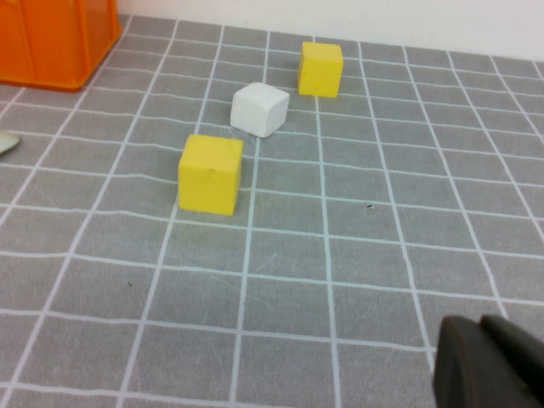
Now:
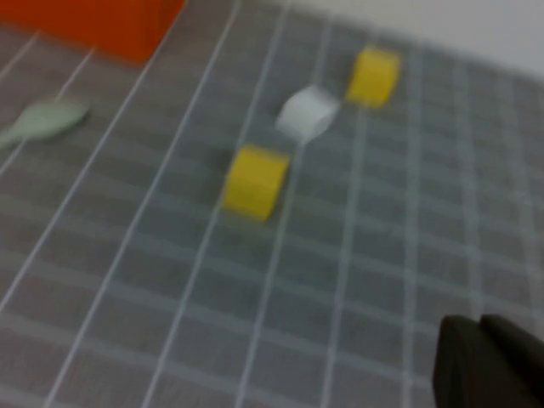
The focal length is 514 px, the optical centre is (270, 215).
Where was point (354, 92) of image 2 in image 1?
[306, 87]
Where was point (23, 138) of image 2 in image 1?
out of view
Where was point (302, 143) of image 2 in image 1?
[259, 136]
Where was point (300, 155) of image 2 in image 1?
[259, 148]
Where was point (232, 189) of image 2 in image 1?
[186, 179]
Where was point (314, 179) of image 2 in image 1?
[279, 168]
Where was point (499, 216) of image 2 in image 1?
[483, 175]
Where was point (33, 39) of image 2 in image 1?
out of view
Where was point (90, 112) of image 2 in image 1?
[23, 140]
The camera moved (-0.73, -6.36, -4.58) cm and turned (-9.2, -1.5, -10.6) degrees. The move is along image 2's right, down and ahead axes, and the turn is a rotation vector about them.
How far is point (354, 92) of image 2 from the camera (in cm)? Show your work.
Match in image 1: (306, 87)
Lens distortion: small
Corrected for the turn = (306, 87) rotated by (9.2, 1.5, 10.6) degrees = (354, 6)
Disparity in y = 6 - 92 = -86 px
Pixels from centre = 6 - 215 = -209 px
Depth = (focal length × move down - pixels from centre × move ahead) / disparity = (514 × (-6.36) - (-209) × (-4.58)) / (-86) = (-3269.04 - 957.22) / (-86) = -4226.26 / (-86) = 49.1 cm
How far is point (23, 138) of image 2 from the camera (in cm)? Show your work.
Match in image 1: out of view, so can't triangulate
Depth by eye ≈ 37.9 cm
